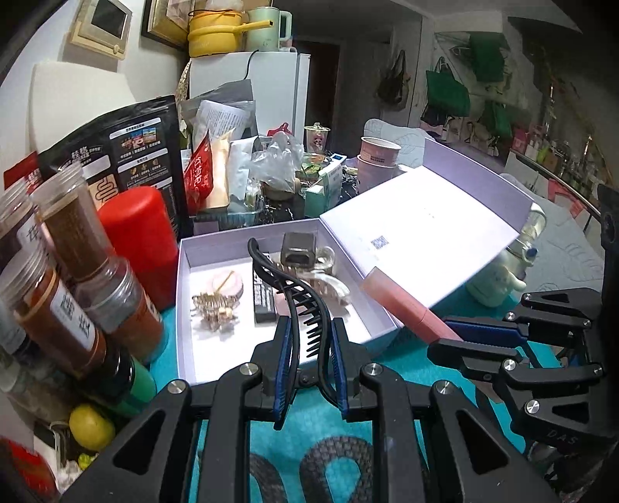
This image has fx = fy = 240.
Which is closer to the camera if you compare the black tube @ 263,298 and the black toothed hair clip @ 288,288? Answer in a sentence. The black toothed hair clip sits closer.
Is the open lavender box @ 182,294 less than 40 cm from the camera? yes
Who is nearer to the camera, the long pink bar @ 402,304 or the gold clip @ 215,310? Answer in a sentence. That's the long pink bar.
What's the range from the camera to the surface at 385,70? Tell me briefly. Somewhere near 170 cm.
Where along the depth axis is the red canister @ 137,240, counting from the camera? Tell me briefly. Looks like 22 cm.
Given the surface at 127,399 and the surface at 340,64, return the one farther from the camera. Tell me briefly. The surface at 340,64, by depth.
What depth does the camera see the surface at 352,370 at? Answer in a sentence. The depth is 8 cm.
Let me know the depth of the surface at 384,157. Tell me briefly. Approximately 43 cm.
